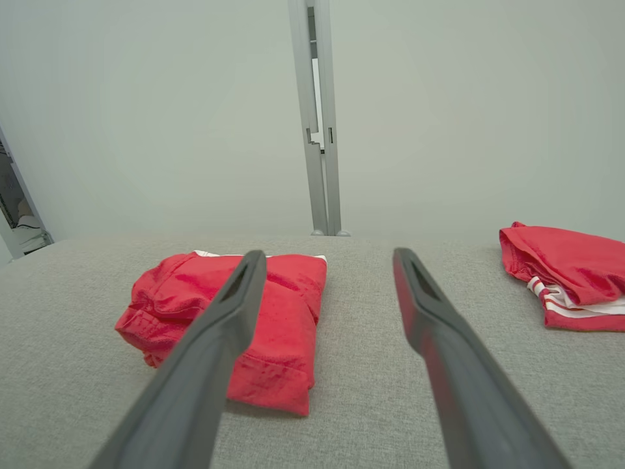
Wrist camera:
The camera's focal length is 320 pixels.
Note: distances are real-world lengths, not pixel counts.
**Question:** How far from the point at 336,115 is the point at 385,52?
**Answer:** Roughly 16.1 centimetres.

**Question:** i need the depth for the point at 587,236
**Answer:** Close to 39.3 centimetres.

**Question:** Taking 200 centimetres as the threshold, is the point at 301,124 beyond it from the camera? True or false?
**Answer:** False

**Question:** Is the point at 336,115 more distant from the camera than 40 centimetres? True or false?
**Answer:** True

